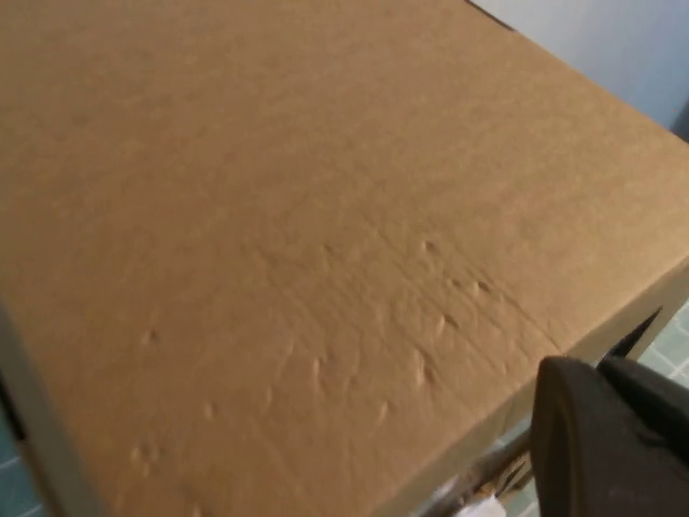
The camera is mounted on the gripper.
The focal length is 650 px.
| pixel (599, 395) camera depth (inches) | 3.8 |
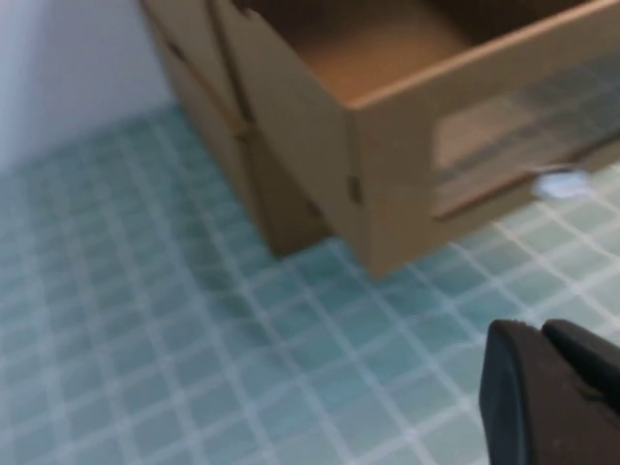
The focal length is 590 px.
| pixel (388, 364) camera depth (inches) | 17.6 |
